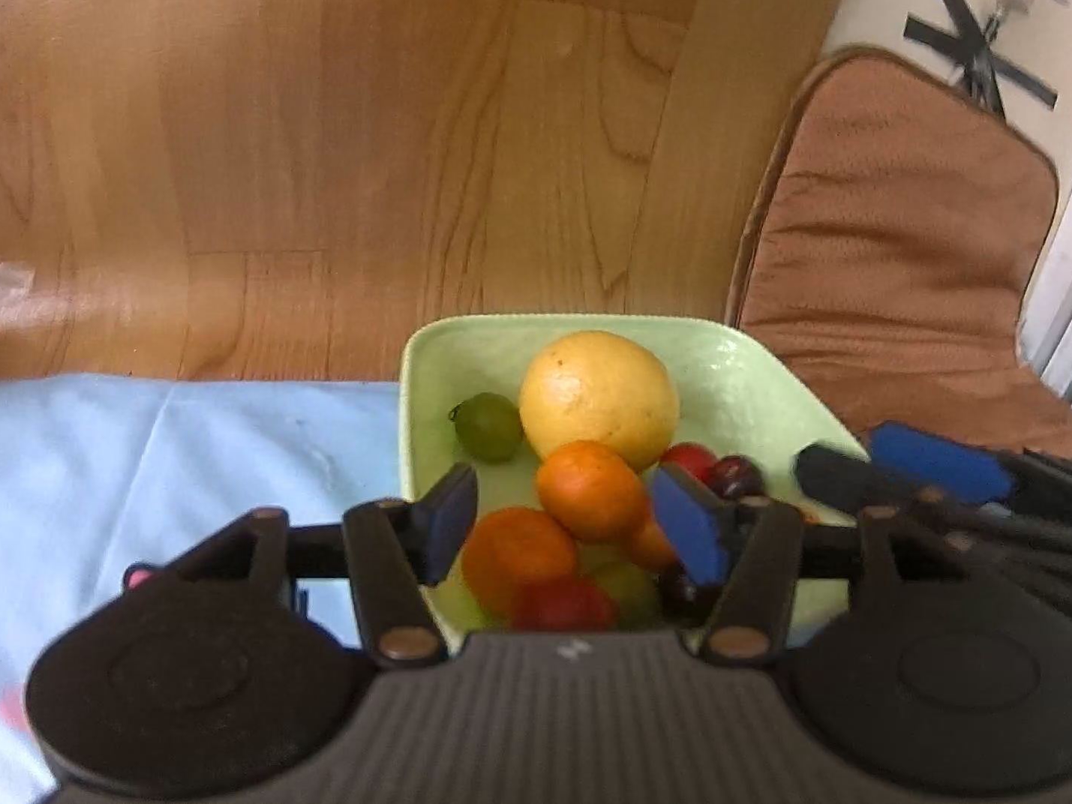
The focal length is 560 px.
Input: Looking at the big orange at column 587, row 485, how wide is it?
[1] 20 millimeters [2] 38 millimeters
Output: 2
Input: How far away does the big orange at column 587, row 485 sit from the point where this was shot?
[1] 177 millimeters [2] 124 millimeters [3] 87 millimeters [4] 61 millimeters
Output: 1
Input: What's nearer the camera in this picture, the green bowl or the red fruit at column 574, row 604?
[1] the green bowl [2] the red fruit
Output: 2
